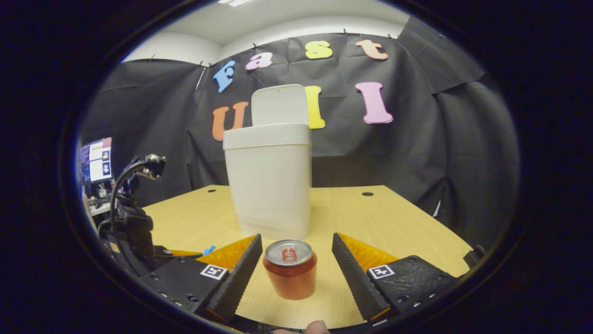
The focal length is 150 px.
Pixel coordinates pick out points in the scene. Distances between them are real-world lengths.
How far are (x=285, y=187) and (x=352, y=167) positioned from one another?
0.532 metres

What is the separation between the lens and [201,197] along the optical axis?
650 mm

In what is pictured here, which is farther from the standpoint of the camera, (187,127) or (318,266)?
(187,127)

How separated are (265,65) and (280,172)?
1.021 meters

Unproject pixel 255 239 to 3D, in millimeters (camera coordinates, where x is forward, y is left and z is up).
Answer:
(130, 43, -77)

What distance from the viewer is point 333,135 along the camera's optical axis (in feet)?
2.394

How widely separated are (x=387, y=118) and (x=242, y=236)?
32.81 inches

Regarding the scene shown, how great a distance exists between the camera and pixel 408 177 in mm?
655

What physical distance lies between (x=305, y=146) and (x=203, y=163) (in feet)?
3.335

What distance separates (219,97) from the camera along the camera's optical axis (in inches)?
35.52

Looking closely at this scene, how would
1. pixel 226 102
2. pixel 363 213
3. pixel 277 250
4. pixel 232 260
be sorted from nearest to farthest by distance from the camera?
1. pixel 232 260
2. pixel 277 250
3. pixel 363 213
4. pixel 226 102

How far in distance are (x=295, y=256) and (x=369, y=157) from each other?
698 mm

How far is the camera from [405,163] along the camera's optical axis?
0.648 m

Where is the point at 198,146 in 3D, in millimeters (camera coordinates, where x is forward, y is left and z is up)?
(951, 788, 229)

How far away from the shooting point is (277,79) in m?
0.780

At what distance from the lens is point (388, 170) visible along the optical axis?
688mm

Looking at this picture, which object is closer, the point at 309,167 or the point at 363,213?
the point at 309,167

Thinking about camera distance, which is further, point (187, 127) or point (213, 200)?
point (187, 127)

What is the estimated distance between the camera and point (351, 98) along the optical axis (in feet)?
2.197

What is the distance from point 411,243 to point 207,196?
0.862 metres

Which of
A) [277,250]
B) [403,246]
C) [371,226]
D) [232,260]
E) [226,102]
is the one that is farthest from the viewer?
[226,102]

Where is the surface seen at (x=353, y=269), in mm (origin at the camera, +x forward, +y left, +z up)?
(77, -39, -78)

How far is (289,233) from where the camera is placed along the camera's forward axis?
332 millimetres
